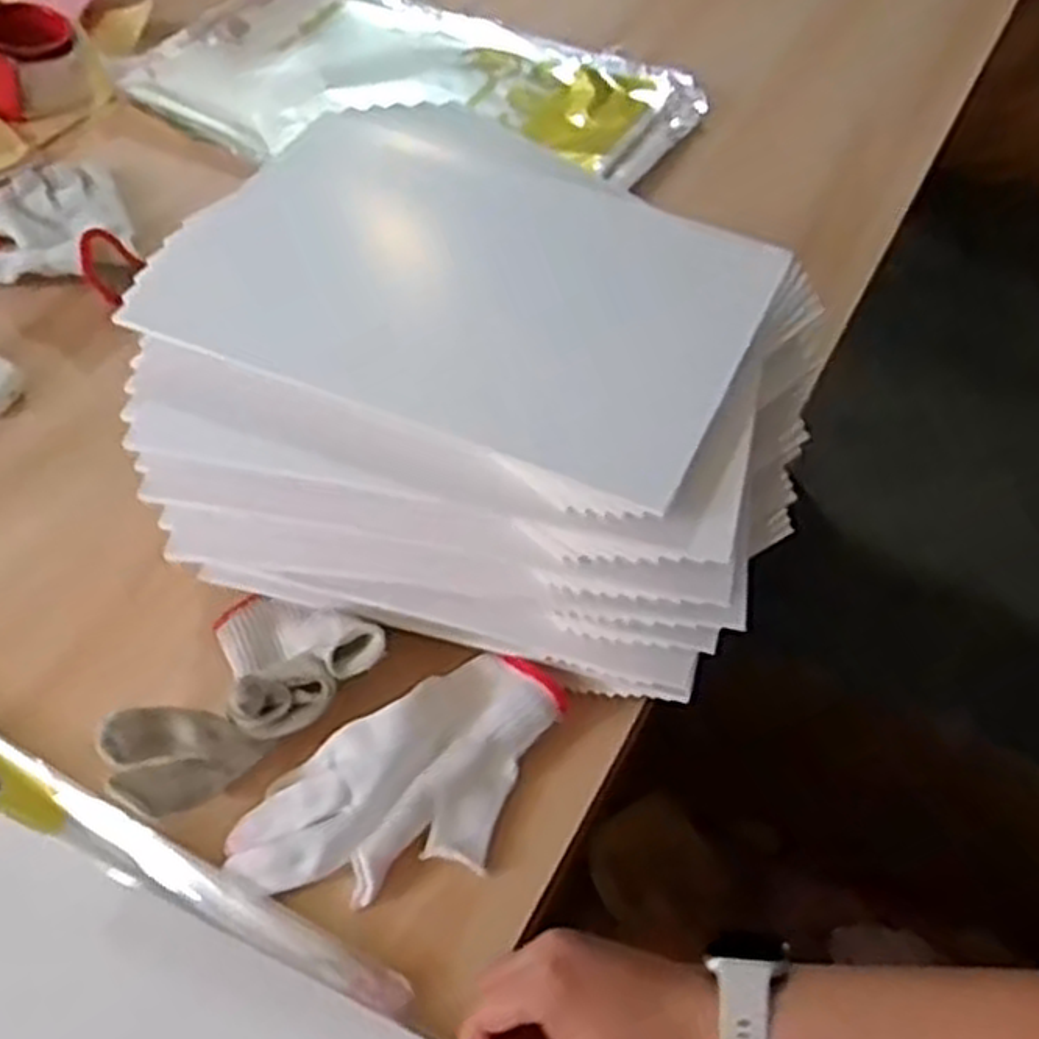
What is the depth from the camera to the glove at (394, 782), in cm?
55.9
